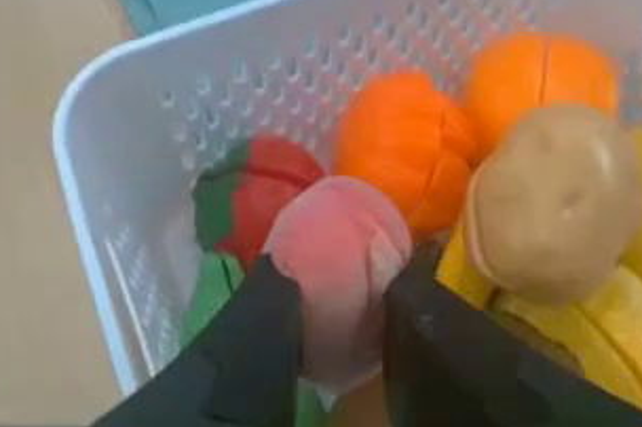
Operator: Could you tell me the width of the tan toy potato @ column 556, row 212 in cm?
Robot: 4.0cm
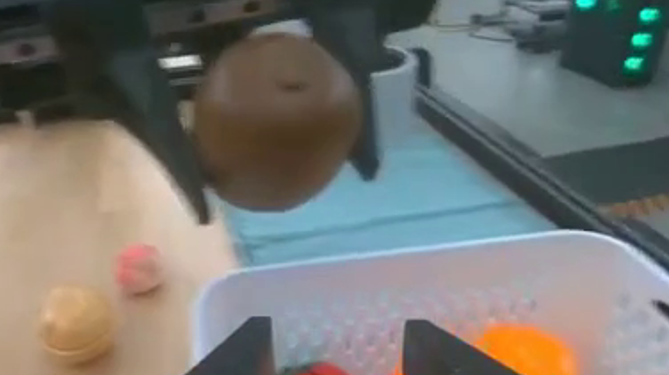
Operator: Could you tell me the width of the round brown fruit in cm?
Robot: 4.9cm
